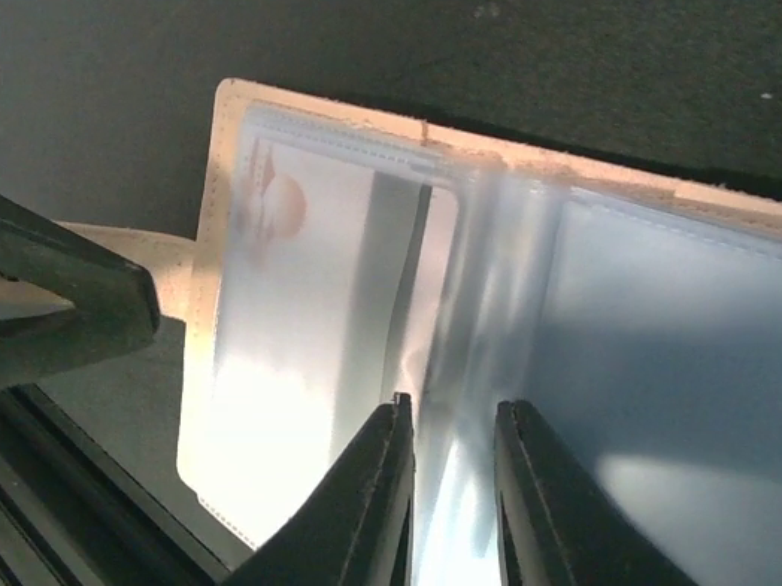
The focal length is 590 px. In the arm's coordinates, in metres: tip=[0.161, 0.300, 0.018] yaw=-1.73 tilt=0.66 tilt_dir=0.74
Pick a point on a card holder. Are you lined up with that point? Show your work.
Card holder: at (727, 370)
Spot straight below the gripper: (476, 418)
Offset right in the picture ≈ 0.039 m
Offset up in the picture ≈ 0.014 m
Picture right, in the arm's axes = (cos(yaw), sin(yaw)) = (cos(-1.73), sin(-1.73)) = (-0.159, -0.987)
Picture up, in the arm's axes = (-sin(yaw), cos(yaw)) = (0.987, -0.159)
Move = offset right × picture right + offset up × picture up = 0.039 × (-0.159, -0.987) + 0.014 × (0.987, -0.159) = (0.008, -0.041) m
Goal = tip + move = (0.161, 0.300) + (0.008, -0.041) = (0.169, 0.259) m
Length of the move = √(0.008² + (-0.041)²) = 0.042 m
Lined up (within 0.02 m)? 0.042 ≥ 0.02, so no
